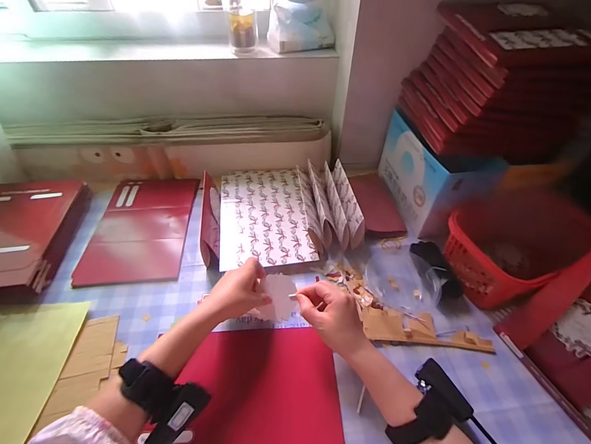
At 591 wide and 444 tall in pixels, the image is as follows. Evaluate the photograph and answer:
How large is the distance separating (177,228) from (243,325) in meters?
0.318

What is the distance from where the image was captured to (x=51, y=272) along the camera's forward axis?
0.505 meters

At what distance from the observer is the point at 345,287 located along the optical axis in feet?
1.629

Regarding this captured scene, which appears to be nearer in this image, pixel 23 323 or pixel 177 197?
pixel 23 323

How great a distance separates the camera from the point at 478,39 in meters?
0.410

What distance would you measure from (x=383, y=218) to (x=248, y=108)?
51.1 cm

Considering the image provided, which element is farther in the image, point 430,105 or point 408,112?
point 408,112

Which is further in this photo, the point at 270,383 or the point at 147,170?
the point at 147,170

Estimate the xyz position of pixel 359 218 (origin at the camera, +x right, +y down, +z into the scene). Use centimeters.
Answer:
(11.2, -0.6, 51.2)

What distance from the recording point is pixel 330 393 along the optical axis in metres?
0.396

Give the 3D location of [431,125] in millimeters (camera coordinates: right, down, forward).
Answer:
(228, -161, 492)

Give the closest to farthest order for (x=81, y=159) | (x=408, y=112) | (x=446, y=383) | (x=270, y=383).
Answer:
(x=446, y=383) < (x=270, y=383) < (x=408, y=112) < (x=81, y=159)

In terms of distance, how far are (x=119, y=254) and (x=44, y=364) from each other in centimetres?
22.5

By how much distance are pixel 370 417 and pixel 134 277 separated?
49.2cm

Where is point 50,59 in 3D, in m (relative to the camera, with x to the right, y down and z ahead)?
(-0.460, -0.304, 0.550)

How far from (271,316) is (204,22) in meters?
0.841

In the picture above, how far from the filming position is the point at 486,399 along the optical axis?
39.3 centimetres

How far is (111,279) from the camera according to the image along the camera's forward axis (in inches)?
22.10

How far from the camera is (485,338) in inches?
17.62

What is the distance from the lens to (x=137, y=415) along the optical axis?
305 mm

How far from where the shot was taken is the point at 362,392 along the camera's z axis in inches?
15.36

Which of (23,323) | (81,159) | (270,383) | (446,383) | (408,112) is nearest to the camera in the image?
(446,383)

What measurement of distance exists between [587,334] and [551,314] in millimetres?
37
